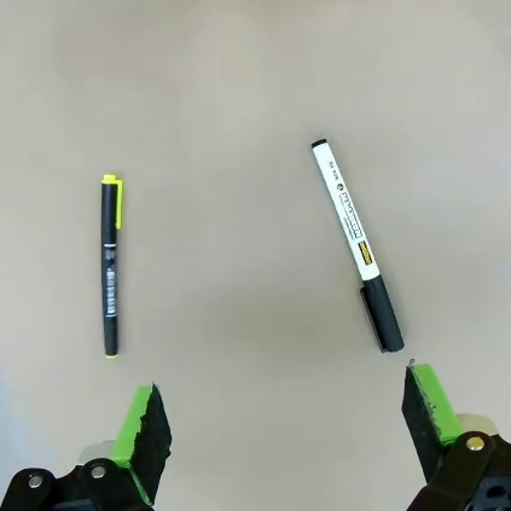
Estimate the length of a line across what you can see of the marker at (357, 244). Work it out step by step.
Physical size ≈ 14.3 cm
Endpoints: (322, 140), (394, 351)
Apparent size = sqrt((394 - 322)^2 + (351 - 140)^2) = 223 px
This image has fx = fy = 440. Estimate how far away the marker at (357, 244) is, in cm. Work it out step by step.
Depth = focal length * physical size / apparent size = 440 * 14.3 / 223 = 28.2 cm
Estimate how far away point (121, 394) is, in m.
0.331
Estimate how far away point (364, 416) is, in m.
0.298
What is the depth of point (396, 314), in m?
0.278
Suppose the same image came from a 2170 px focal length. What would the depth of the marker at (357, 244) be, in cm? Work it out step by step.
Depth = focal length * physical size / apparent size = 2170 * 14.3 / 223 = 139.2 cm
